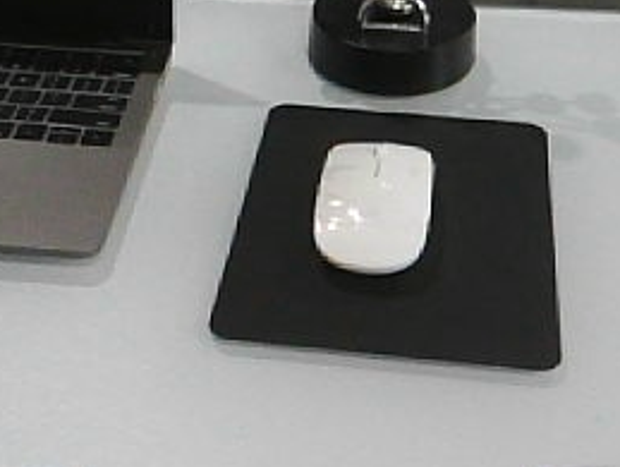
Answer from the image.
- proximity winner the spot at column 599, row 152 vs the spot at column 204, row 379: spot at column 204, row 379
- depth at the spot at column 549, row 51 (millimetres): 769
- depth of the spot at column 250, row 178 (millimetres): 648
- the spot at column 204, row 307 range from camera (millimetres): 567
